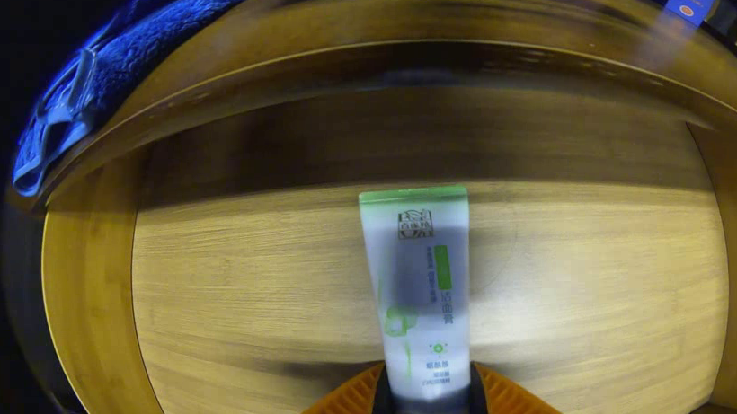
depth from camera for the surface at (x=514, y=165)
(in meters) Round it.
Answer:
about 0.16 meters
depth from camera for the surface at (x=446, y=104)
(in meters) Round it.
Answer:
about 0.18 meters
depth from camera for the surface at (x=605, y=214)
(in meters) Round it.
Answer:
about 0.14 meters
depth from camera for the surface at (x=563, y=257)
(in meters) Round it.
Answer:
about 0.14 meters
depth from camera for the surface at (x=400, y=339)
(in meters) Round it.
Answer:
about 0.11 meters
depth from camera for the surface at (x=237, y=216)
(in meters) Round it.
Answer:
about 0.19 meters
